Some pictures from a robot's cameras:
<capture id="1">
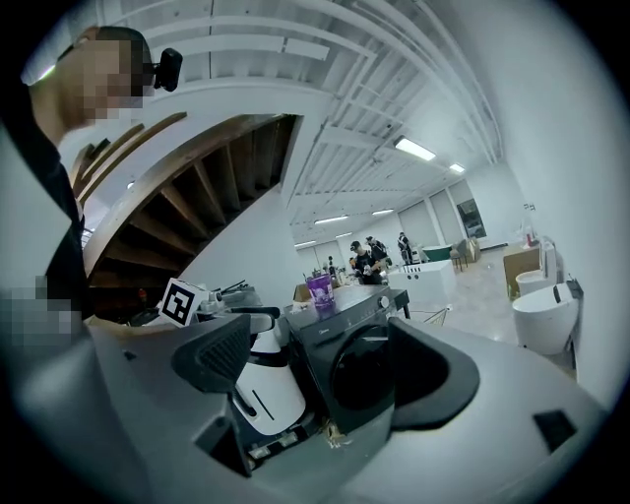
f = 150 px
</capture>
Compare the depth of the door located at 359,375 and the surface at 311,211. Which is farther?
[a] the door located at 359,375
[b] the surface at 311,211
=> [b]
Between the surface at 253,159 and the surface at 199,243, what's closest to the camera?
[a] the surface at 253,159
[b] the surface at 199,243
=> [a]
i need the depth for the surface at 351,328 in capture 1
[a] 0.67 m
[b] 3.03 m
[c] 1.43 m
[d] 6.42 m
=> [a]
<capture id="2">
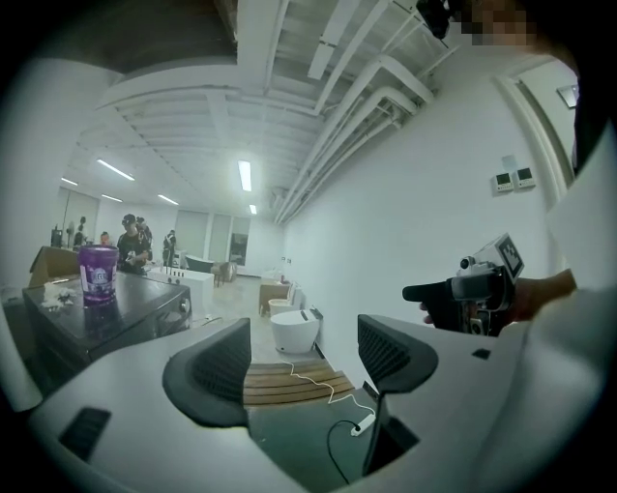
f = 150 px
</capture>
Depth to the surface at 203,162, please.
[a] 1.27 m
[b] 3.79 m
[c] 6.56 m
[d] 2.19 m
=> [d]
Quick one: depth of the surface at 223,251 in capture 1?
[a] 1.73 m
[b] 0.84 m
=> [a]
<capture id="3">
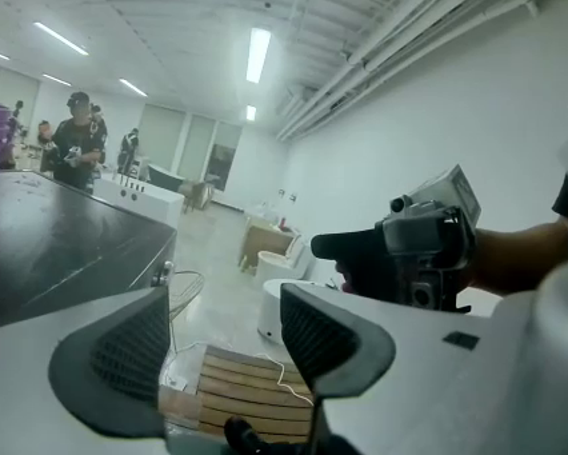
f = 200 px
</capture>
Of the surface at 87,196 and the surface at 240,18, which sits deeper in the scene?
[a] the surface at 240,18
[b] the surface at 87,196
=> [a]
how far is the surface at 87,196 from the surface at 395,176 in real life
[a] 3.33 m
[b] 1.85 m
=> [b]
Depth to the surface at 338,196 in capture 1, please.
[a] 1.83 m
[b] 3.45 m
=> [b]
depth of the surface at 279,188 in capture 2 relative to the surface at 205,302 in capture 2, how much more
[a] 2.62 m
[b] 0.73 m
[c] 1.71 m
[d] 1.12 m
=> [b]
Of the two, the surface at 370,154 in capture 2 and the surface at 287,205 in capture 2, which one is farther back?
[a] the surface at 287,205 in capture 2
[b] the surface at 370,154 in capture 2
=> [a]
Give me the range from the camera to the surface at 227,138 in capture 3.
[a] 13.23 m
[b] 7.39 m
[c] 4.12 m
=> [c]
